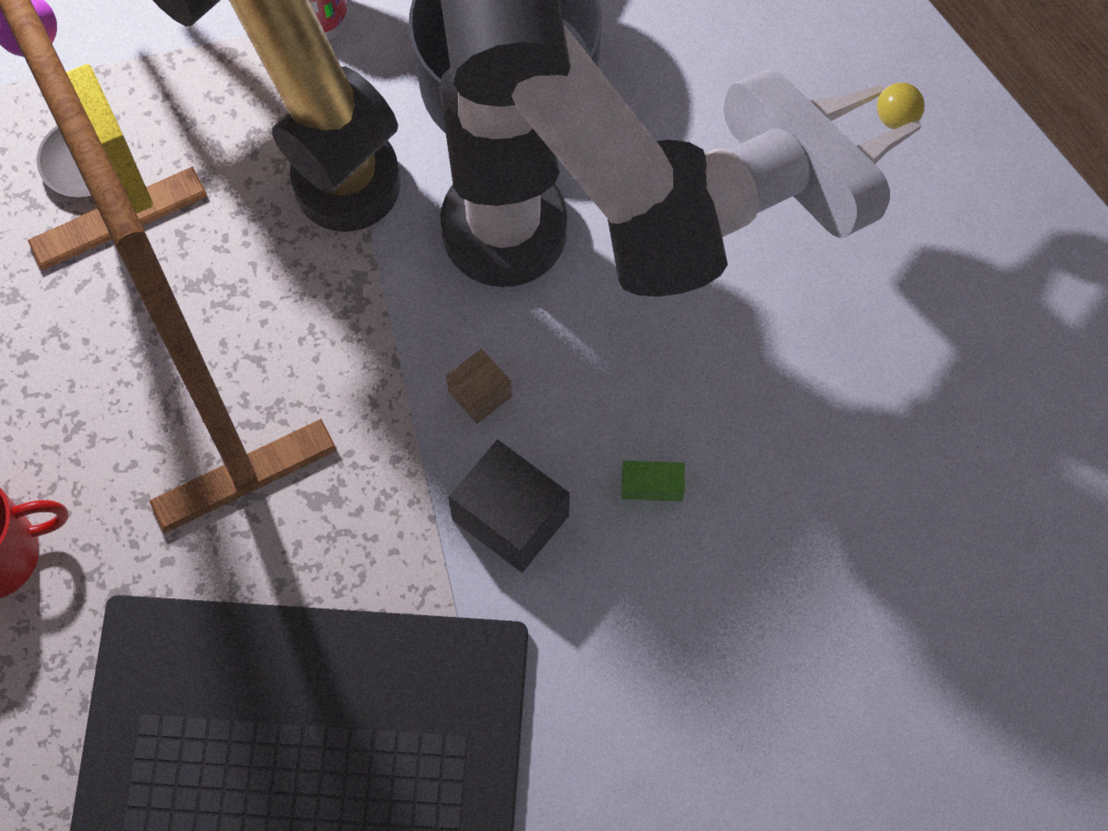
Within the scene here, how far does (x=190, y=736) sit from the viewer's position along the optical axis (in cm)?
148.5

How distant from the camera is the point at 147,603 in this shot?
1.526m

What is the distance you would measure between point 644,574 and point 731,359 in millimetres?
210

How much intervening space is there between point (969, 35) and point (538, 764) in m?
1.462

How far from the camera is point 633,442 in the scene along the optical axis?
62.61 inches

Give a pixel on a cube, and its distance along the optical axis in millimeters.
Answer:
[479,386], 1567 millimeters

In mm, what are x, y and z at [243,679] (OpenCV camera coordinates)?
(-252, 213, 1503)

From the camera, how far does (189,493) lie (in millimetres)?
1560

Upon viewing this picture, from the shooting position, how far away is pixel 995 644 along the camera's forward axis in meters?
1.526

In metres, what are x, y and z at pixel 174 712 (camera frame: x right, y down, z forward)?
(-0.306, 0.239, 1.493)

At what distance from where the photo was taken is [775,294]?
1640mm

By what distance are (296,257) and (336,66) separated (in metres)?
0.203

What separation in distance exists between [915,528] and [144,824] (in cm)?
67.4

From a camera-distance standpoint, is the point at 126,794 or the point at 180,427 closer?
the point at 126,794

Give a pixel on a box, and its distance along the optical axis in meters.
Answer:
(510, 505), 1.504 meters

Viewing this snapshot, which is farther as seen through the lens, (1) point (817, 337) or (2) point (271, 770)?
(1) point (817, 337)

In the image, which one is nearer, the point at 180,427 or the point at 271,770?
the point at 271,770

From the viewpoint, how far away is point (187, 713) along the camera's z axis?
58.77 inches

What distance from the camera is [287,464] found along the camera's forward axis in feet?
5.147
